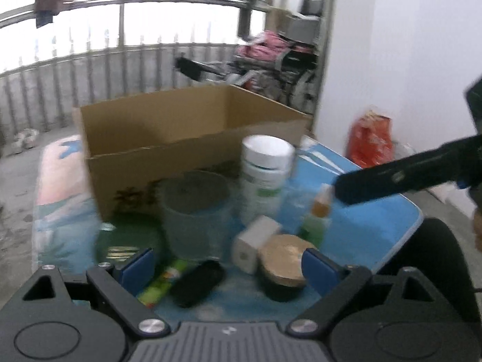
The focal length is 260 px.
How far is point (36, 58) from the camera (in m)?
1.501
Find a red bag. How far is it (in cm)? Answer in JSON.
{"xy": [370, 142], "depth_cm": 125.2}
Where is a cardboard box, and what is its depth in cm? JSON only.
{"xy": [142, 139], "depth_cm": 48.2}
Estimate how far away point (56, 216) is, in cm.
31.9
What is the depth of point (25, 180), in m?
1.256
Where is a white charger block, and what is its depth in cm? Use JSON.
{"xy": [247, 242], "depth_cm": 25.0}
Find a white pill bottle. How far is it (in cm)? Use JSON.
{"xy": [267, 156], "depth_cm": 26.1}
